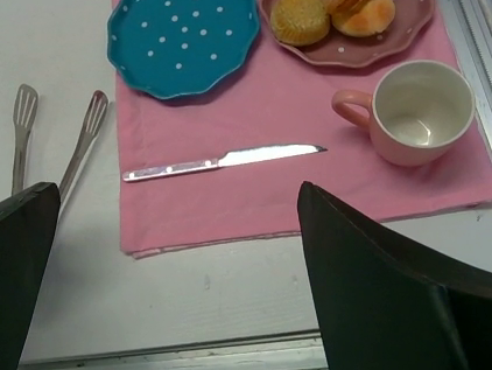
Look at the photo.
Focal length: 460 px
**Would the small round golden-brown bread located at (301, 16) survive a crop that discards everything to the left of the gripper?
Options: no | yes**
yes

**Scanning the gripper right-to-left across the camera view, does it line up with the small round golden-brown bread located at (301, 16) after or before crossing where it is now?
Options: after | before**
before

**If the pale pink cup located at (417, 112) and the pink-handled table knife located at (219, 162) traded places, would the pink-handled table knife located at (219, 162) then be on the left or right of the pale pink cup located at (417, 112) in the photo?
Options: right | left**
right

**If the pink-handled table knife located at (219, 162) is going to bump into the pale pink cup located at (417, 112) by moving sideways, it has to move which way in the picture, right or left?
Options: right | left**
right

